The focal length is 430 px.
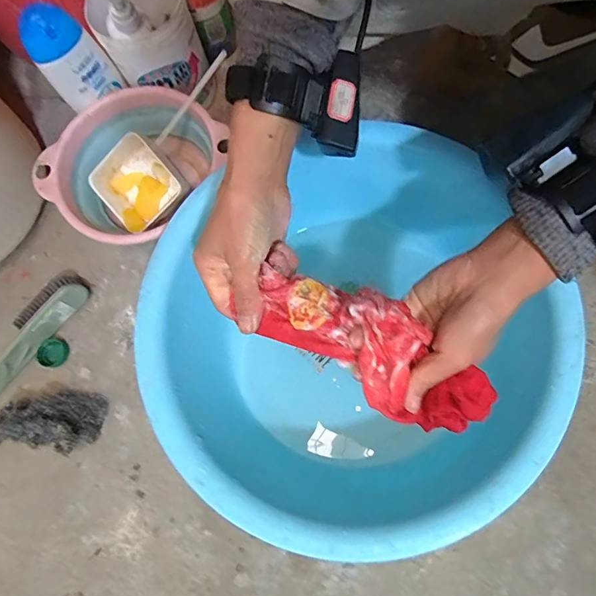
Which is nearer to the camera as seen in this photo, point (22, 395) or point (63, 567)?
point (63, 567)

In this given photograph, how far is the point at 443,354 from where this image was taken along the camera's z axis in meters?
0.295

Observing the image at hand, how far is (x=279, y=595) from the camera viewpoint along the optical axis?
42.8 centimetres

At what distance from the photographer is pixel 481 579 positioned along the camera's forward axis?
1.375 feet

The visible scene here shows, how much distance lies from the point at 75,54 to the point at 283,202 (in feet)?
1.066

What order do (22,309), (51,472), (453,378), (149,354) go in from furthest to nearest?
1. (22,309)
2. (51,472)
3. (149,354)
4. (453,378)

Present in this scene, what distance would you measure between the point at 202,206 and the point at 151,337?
128 mm

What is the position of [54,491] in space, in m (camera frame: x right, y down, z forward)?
(-0.260, 0.208, 0.486)

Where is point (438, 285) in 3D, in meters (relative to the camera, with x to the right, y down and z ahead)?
(0.103, -0.009, 0.306)

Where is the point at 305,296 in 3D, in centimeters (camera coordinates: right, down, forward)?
(0.7, -0.1, 32.1)

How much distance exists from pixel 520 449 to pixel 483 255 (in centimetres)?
15.7

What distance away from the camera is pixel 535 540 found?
42.3 centimetres

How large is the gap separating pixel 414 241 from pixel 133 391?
360 millimetres

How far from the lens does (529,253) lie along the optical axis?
0.885 feet

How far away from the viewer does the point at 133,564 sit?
0.458 m

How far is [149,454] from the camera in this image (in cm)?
47.9

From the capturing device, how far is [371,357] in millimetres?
310

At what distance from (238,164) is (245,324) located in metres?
0.114

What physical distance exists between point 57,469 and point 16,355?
135mm

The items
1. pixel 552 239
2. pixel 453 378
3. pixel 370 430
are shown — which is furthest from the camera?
pixel 370 430

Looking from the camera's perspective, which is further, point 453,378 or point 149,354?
point 149,354

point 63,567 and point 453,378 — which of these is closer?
point 453,378

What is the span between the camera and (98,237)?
0.474 metres
